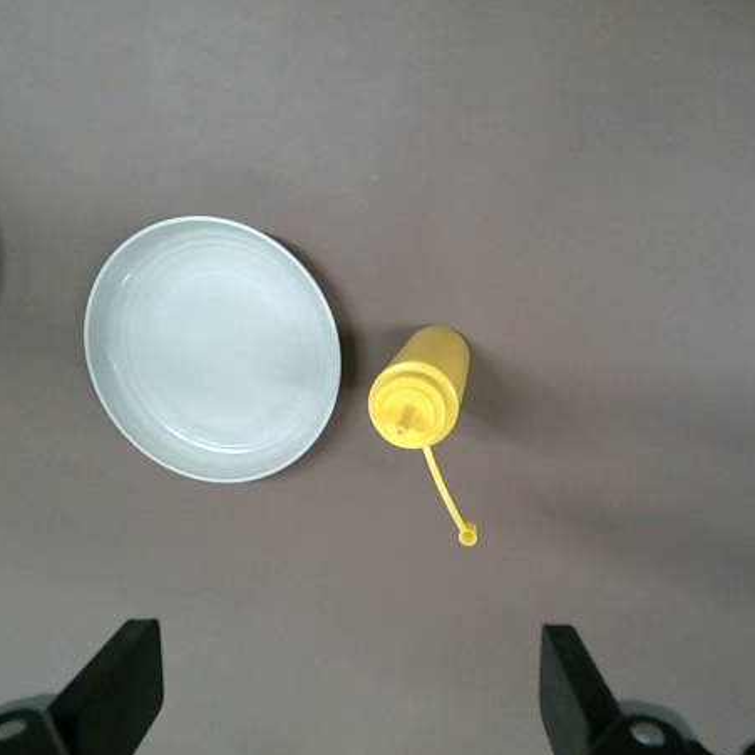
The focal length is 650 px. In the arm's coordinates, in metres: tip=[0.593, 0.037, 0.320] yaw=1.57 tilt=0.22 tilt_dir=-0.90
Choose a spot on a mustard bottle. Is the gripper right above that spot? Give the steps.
Mustard bottle: pixel (422, 382)
Going straight down, the gripper lands at: (432, 436)
Error right in the image ≈ -0.006 m
Error up in the image ≈ 0.027 m
Image right, in the arm's axes = (cos(yaw), sin(yaw)) = (cos(1.57), sin(1.57)) = (0.001, 1.000)
Image up, in the arm's axes = (-sin(yaw), cos(yaw)) = (-1.000, 0.001)
Move = error right * image right + error up * image up = -0.006 * (0.001, 1.000) + 0.027 * (-1.000, 0.001) = (-0.027, -0.006) m
New position = tip + move = (0.593, 0.037) + (-0.027, -0.006) = (0.566, 0.031) m
Length of the move = sqrt((-0.027)^2 + (-0.006)^2) = 0.028 m
Lined up (within 0.02 m)? 0.028 >= 0.02, so no
